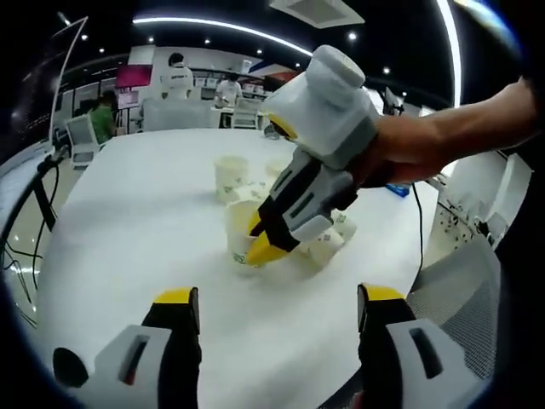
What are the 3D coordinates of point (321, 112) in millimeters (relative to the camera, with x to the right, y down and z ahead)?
(29, -59, 103)

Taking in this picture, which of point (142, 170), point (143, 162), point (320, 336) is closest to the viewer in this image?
point (320, 336)

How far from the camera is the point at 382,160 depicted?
5.16 inches

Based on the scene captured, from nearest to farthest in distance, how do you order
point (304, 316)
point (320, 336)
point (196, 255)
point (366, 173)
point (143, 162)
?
1. point (366, 173)
2. point (320, 336)
3. point (304, 316)
4. point (196, 255)
5. point (143, 162)

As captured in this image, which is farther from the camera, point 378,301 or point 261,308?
point 261,308

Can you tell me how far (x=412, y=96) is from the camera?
3.460 m

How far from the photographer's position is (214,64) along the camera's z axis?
3753mm

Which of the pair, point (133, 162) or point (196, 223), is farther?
point (133, 162)

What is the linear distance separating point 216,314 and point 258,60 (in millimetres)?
6499

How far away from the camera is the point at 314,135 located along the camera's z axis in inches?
4.37

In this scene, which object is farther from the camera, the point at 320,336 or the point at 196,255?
the point at 196,255

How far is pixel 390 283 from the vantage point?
0.256 metres

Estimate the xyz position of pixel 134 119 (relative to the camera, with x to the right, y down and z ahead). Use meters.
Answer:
(-2.884, -1.709, 2.470)

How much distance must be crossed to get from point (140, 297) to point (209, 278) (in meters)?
0.104

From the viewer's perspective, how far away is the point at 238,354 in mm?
137

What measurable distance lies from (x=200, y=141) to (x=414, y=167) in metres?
0.792

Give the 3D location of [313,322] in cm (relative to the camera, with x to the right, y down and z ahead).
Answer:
(4.6, 14.8, 18.7)

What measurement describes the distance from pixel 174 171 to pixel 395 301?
530 millimetres

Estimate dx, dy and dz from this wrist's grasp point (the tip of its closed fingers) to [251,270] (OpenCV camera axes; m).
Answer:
(-0.033, 0.043, 0.117)

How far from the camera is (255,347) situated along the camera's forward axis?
149 mm

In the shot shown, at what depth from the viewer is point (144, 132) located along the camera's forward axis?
768mm

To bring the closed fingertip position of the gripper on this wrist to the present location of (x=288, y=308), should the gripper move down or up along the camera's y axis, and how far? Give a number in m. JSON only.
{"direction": "down", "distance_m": 0.081}

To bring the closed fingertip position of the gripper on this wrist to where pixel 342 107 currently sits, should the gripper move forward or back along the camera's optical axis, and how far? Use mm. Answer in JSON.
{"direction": "back", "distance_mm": 24}

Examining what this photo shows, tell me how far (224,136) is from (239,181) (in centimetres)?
65.1

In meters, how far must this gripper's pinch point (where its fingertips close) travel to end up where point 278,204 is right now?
0.082

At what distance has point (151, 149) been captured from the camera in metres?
0.556

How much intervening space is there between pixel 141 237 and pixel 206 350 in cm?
20.5
